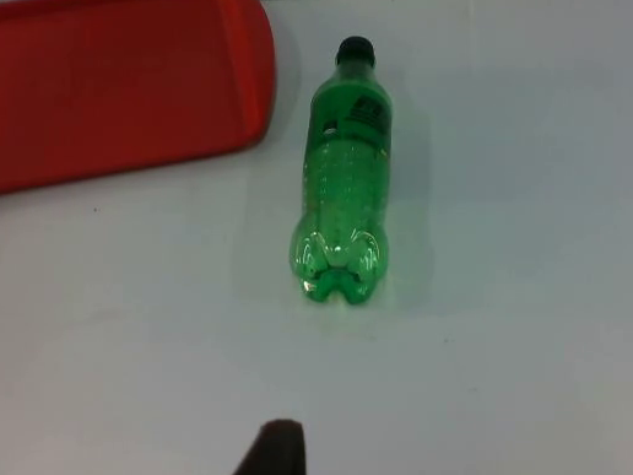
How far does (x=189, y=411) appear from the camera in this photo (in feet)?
1.444

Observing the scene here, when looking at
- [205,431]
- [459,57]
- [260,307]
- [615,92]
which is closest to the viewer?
[205,431]

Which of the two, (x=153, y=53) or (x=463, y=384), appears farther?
(x=153, y=53)

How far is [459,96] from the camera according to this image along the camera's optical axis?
617mm

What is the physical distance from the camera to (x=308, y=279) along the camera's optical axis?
18.23 inches

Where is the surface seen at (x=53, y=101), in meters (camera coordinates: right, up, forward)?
(-0.221, 0.114, 0.645)

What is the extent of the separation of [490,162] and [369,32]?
197 millimetres

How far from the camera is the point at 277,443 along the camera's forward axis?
0.339ft

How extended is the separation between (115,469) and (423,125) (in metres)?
0.343

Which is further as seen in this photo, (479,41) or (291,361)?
(479,41)

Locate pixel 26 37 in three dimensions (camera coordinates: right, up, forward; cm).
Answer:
(-26.7, 18.4, 71.3)

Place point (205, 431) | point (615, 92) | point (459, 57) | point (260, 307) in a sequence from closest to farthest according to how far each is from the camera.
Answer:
point (205, 431), point (260, 307), point (615, 92), point (459, 57)

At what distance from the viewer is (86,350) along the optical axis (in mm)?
475

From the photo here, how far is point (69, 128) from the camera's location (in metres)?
0.620

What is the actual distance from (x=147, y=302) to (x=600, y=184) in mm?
329

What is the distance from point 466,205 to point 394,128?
100 mm

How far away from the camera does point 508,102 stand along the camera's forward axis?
0.608m

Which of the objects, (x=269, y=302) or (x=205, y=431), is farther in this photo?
(x=269, y=302)

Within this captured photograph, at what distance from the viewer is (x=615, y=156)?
21.93 inches

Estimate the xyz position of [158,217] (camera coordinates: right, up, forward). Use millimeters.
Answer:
(-114, 14, 548)

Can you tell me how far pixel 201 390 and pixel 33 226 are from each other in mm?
197

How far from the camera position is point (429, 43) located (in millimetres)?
669

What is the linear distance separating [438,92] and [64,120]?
12.12 inches
